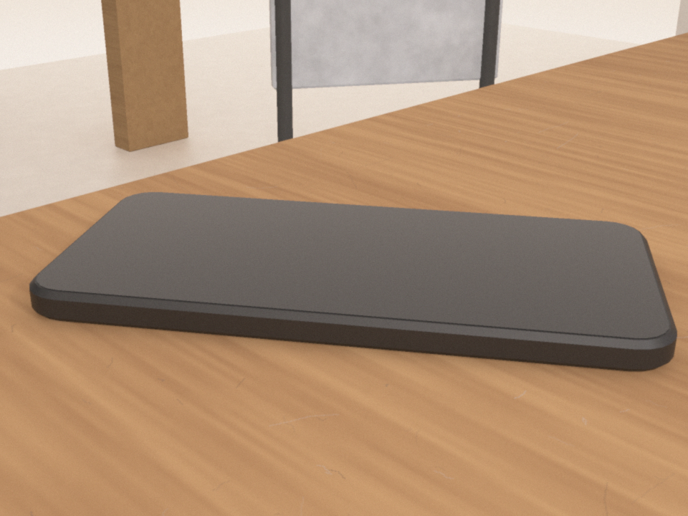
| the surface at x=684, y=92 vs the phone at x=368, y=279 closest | The phone at x=368, y=279. |
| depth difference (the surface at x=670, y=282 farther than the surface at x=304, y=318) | 4 centimeters. |
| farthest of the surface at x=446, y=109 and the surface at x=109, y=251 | The surface at x=446, y=109. |
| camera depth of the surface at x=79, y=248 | 25 centimeters. |
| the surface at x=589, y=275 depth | 23 centimeters. |
